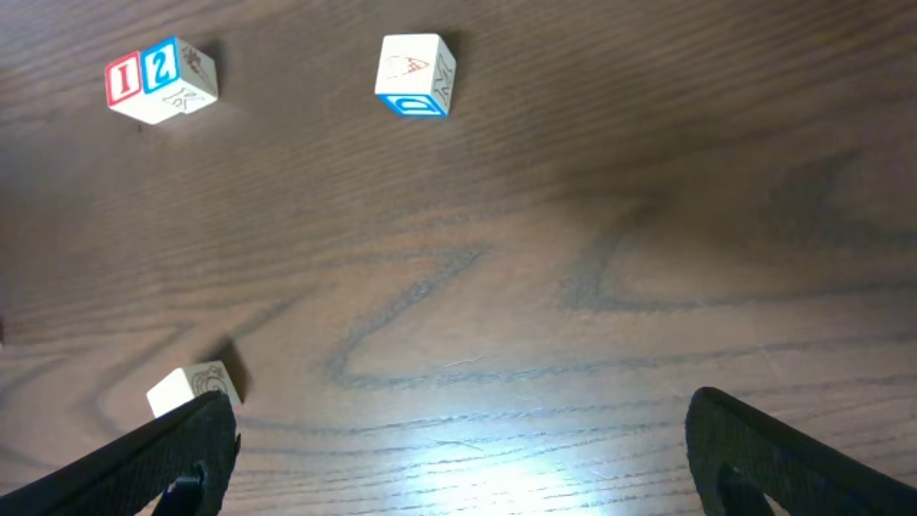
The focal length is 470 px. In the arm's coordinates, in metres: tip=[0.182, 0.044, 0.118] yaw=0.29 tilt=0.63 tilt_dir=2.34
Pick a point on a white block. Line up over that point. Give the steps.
White block: at (416, 78)
Spot straight below the gripper: (544, 363)
Gap right in the image ≈ -0.055 m
Gap up in the image ≈ 0.135 m
Image right, in the arm's axes = (cos(yaw), sin(yaw)) = (cos(0.29), sin(0.29)) = (0.958, 0.286)
Image up, in the arm's axes = (-sin(yaw), cos(yaw)) = (-0.286, 0.958)
Move = gap right · image right + gap up · image up = -0.055 · (0.958, 0.286) + 0.135 · (-0.286, 0.958) = (-0.091, 0.114) m
New position = tip + move = (0.182, 0.044) + (-0.091, 0.114) = (0.091, 0.158) m
Length of the move = √((-0.091)² + 0.114²) = 0.146 m
Lined up before the move (within 0.02 m)? 0.146 ≥ 0.02, so no
